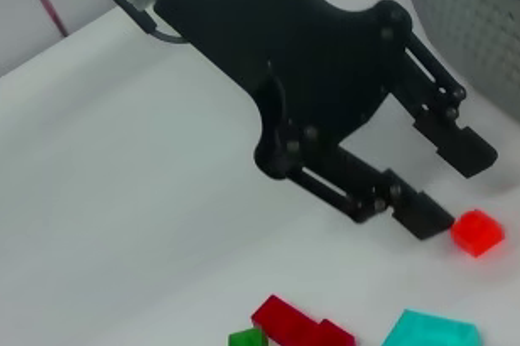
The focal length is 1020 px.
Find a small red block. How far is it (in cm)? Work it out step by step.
Location: (476, 232)
Edges: (460, 216), (492, 249)
Apparent span = √((492 − 460)² + (249 − 216)²) = 46 px
Actual span ≈ 1.9 cm
Distance from the camera = focal length × actual span ÷ apparent span = 1020 × 1.9 ÷ 46 = 42.1 cm
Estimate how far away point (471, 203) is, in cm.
46.5
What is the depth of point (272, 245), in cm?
50.9
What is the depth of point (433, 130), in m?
0.441
